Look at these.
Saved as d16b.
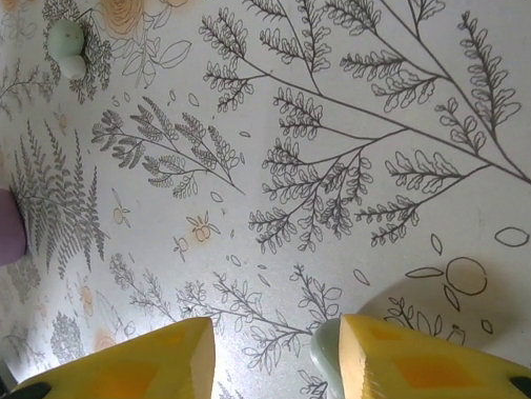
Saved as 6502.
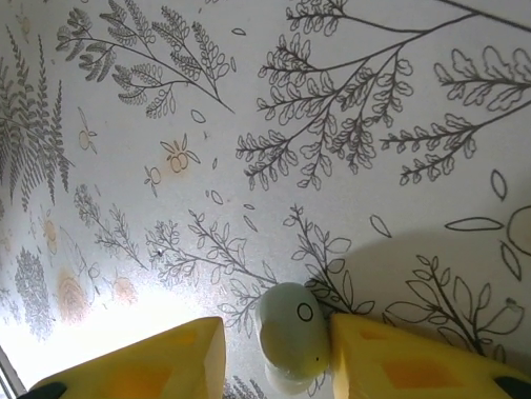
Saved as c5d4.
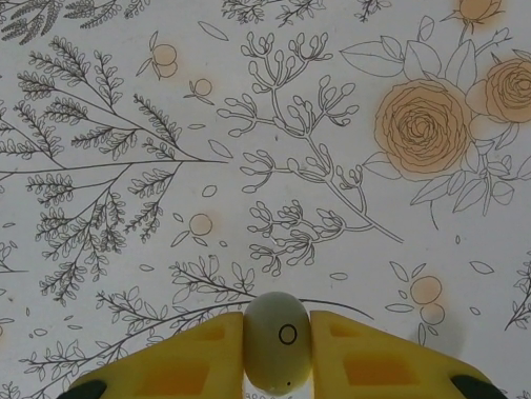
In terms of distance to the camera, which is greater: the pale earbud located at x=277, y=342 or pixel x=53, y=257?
Pixel x=53, y=257.

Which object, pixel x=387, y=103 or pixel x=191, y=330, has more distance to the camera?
Pixel x=387, y=103.

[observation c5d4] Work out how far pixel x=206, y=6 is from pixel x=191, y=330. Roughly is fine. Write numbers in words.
Thirteen centimetres.

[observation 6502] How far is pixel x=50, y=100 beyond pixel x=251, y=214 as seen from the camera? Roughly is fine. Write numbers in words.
Eight centimetres.

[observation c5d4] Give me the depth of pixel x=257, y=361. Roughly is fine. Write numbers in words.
Nine centimetres.

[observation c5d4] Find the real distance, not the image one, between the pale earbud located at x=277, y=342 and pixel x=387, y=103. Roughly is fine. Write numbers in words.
Eleven centimetres.

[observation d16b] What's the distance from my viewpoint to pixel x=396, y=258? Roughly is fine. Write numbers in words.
Eleven centimetres.

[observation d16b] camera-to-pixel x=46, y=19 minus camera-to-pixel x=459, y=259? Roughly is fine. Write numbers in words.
Fourteen centimetres.

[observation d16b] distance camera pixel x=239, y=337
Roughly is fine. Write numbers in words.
Fifteen centimetres.

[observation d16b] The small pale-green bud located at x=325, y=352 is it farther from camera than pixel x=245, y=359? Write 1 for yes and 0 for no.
0

